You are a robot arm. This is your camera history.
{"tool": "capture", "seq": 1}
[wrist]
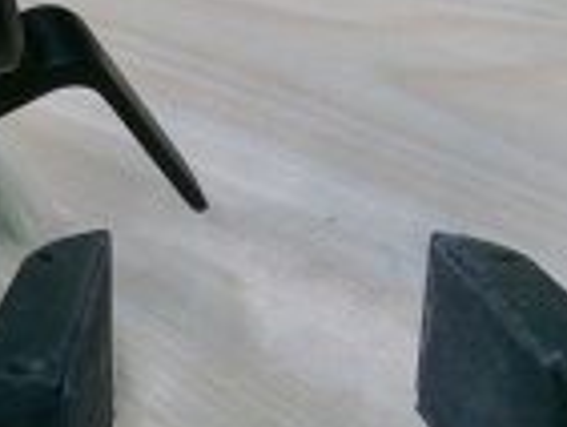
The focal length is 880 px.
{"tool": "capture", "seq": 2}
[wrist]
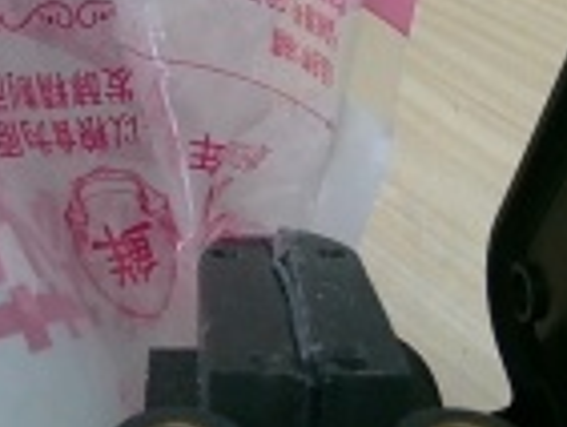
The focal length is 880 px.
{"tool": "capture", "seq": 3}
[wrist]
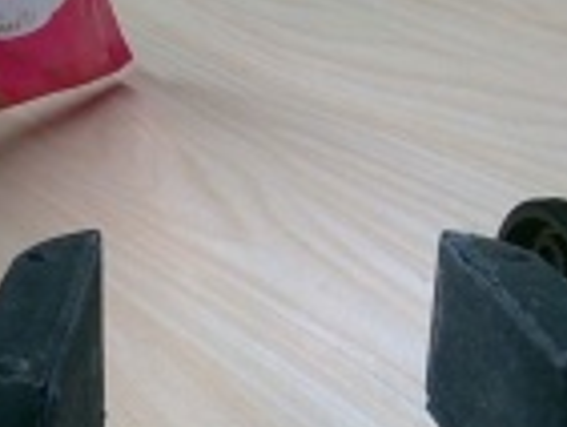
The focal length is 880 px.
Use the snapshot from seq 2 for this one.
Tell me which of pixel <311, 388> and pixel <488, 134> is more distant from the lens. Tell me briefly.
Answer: Ranking pixel <311, 388> and pixel <488, 134> by depth, the farther comes out as pixel <488, 134>.
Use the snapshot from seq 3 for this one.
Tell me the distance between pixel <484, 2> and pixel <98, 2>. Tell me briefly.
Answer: The distance of pixel <484, 2> from pixel <98, 2> is about 184mm.
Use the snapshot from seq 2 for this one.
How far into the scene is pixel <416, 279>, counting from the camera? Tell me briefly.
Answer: Pixel <416, 279> appears at a camera distance of 268mm.
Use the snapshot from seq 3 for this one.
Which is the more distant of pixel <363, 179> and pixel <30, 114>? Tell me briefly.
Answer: Of pixel <363, 179> and pixel <30, 114>, the camera is farther from pixel <30, 114>.
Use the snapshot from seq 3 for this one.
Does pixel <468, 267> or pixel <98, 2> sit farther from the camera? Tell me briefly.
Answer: Of the pair pixel <468, 267> and pixel <98, 2>, the one farther out is pixel <98, 2>.
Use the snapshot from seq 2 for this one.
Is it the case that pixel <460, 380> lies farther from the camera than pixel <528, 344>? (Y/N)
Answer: Y
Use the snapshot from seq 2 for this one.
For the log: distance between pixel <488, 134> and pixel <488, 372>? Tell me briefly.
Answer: The distance from pixel <488, 134> to pixel <488, 372> is 83mm.
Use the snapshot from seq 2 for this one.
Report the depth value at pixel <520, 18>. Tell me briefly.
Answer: The range from the camera to pixel <520, 18> is 319mm.
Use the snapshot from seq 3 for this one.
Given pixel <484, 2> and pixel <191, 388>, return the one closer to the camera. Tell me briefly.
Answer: Out of pixel <484, 2> and pixel <191, 388>, closest to the camera is pixel <191, 388>.
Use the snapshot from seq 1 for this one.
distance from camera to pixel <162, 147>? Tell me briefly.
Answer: In camera coordinates, pixel <162, 147> has a depth of 173mm.
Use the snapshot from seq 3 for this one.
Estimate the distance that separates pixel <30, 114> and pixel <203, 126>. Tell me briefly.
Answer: A straight line from pixel <30, 114> to pixel <203, 126> would be 101mm long.
